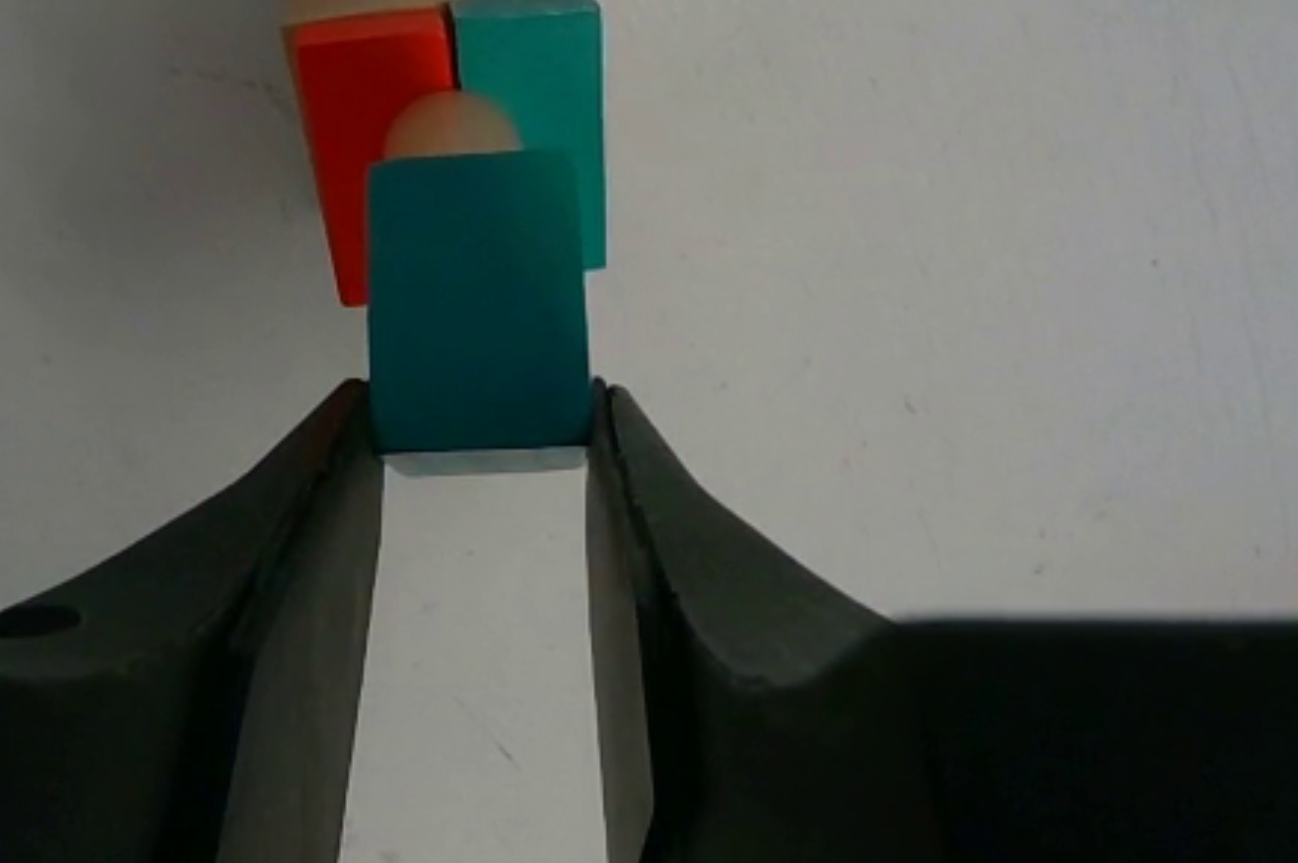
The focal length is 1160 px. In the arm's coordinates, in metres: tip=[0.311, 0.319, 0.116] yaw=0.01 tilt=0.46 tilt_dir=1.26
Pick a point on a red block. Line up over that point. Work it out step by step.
Red block: at (362, 69)
Spot straight below the gripper: (486, 406)
Offset right in the picture ≈ -0.014 m
Offset up in the picture ≈ 0.027 m
Picture right, in the arm's axes = (cos(yaw), sin(yaw)) = (cos(0.01), sin(0.01)) = (1.000, 0.010)
Picture up, in the arm's axes = (-sin(yaw), cos(yaw)) = (-0.010, 1.000)
Move = offset right × picture right + offset up × picture up = -0.014 × (1.000, 0.010) + 0.027 × (-0.010, 1.000) = (-0.014, 0.027) m
Target = tip + move = (0.311, 0.319) + (-0.014, 0.027) = (0.297, 0.346) m
Distance to move = √((-0.014)² + 0.027²) = 0.030 m
Lined up already (within 0.02 m)? 0.030 ≥ 0.02, so no
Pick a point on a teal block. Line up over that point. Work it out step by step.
Teal block: at (480, 291)
Spot straight below the gripper: (486, 406)
Offset right in the picture ≈ -0.002 m
Offset up in the picture ≈ 0.020 m
Picture right, in the arm's axes = (cos(yaw), sin(yaw)) = (cos(0.01), sin(0.01)) = (1.000, 0.010)
Picture up, in the arm's axes = (-sin(yaw), cos(yaw)) = (-0.010, 1.000)
Move = offset right × picture right + offset up × picture up = -0.002 × (1.000, 0.010) + 0.020 × (-0.010, 1.000) = (-0.002, 0.020) m
Target = tip + move = (0.311, 0.319) + (-0.002, 0.020) = (0.309, 0.339) m
Distance to move = √((-0.002)² + 0.020²) = 0.02010 m
Lined up already (within 0.02 m)? 0.02010 ≥ 0.02, so no
